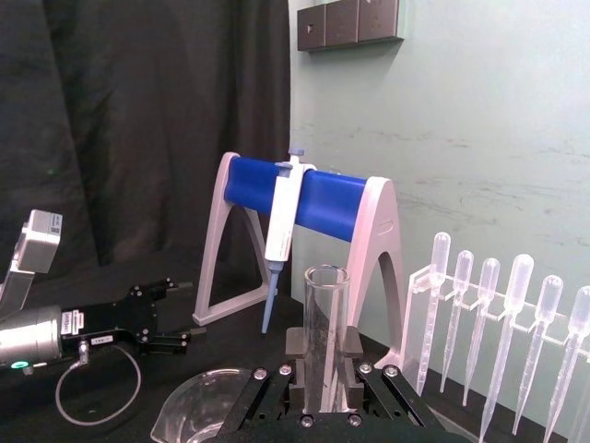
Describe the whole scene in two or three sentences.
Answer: A black gripper in the foreground holds a clear, upright tube on a dark work surface, with a clear round dish beside it. Behind it, a micropipette hangs on a blue and pale-coloured stand, and a row of clear plastic droppers sits in a rack on the right. Part of another robot arm with a black gripper reaches in from the left, in front of a black curtain, and a pale wall is on the right.
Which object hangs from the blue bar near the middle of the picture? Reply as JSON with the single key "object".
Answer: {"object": "micropipette"}
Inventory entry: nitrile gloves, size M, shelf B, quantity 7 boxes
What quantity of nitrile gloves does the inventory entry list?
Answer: 7 boxes
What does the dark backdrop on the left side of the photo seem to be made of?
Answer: It seems to be made of black fabric, hanging in folds like a curtain.
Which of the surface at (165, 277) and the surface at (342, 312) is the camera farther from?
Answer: The surface at (165, 277)
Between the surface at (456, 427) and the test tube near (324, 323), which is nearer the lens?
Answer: The test tube near (324, 323)
